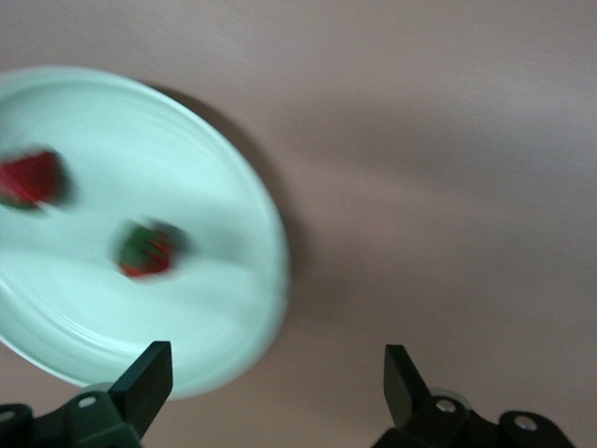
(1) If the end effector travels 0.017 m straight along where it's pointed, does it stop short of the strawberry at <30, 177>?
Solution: yes
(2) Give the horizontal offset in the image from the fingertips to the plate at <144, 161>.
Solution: Lining my fingers up with the plate at <144, 161> takes a sideways move of 7.6 cm left.
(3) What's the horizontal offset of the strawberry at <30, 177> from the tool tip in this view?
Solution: Compared with the fingertips, the strawberry at <30, 177> sits off to the side by 13.5 cm left.
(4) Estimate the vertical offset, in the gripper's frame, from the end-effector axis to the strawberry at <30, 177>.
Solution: The up/down move of the end effector in its own frame that lines it up with the strawberry at <30, 177> is 8.6 cm up.
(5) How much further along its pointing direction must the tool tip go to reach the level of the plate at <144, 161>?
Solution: The remaining forward travel before the fingers are even with the plate at <144, 161> is 4.1 cm.
